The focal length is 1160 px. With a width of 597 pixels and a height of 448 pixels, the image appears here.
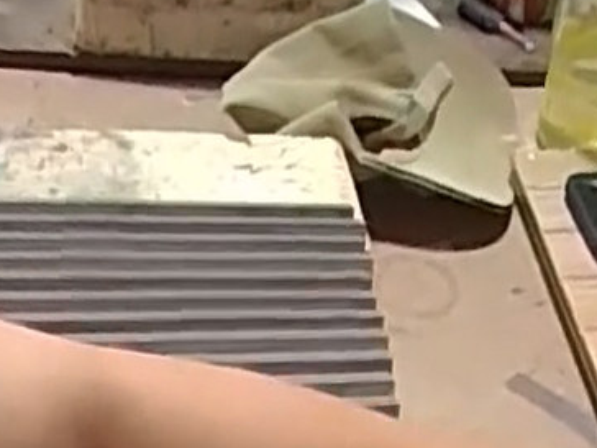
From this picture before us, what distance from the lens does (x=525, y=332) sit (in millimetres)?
797

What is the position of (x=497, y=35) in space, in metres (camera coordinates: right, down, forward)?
(0.175, -0.166, 1.008)

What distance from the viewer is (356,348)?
0.633 meters

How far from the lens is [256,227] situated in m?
0.685

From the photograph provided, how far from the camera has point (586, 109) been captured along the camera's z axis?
35.49 inches

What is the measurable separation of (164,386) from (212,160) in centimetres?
37.4

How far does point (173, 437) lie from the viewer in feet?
1.275

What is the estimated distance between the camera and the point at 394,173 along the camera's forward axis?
33.28 inches

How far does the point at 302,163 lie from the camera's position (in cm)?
76.8

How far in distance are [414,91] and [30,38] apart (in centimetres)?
31.7

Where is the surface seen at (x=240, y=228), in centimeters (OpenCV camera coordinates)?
(-3.4, 0.2, 68.2)

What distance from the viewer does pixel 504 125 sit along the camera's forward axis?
90.9 centimetres

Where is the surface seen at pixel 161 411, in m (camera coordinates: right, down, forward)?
(-0.045, 0.061, 0.388)

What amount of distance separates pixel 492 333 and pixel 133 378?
445mm

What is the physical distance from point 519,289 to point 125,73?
0.362 m

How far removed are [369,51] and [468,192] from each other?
0.139m

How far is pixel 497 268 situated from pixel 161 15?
31.9 centimetres

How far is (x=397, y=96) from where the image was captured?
0.883m
